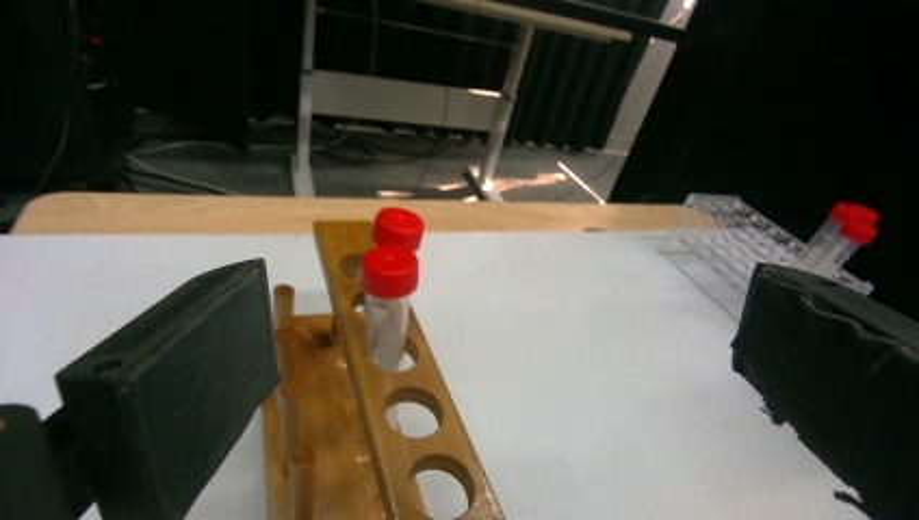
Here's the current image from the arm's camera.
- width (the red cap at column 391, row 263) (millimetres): 19
